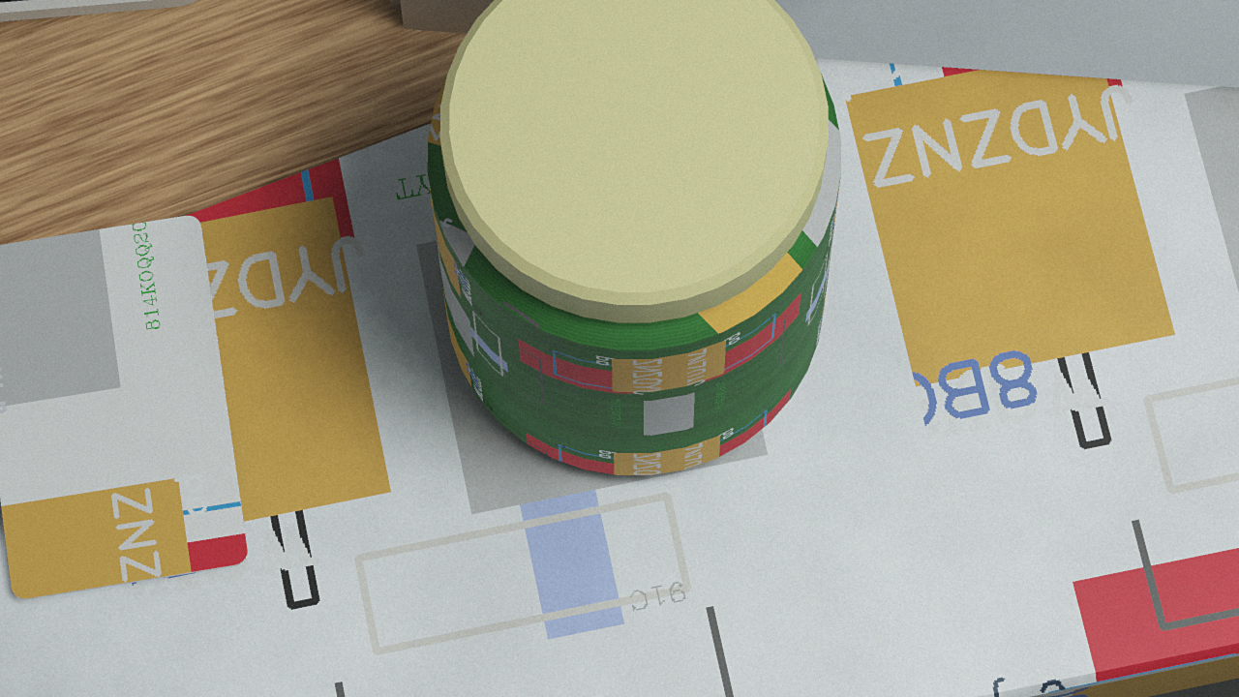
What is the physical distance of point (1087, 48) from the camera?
0.960 m

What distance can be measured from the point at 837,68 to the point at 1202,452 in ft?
0.413

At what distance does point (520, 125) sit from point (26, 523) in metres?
0.168

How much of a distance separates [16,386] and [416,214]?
3.98 inches

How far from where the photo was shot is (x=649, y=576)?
938 millimetres

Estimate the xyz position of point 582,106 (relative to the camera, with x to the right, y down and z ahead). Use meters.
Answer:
(-0.008, -0.050, 0.853)

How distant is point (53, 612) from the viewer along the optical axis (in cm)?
93.6

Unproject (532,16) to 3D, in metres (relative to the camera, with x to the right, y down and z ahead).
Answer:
(-0.018, -0.069, 0.859)

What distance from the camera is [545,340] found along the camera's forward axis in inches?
33.97

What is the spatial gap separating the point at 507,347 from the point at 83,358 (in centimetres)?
12.1

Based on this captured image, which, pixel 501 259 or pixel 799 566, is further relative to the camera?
pixel 799 566

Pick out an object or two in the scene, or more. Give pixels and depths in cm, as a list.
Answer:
- card (113,411): 94.9 cm

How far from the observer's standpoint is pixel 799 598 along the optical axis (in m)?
0.936

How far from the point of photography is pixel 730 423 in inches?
36.26

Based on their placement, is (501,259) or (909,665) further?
(909,665)

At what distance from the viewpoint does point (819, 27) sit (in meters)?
0.961

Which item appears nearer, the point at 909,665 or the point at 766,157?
the point at 766,157

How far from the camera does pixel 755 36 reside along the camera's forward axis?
858mm
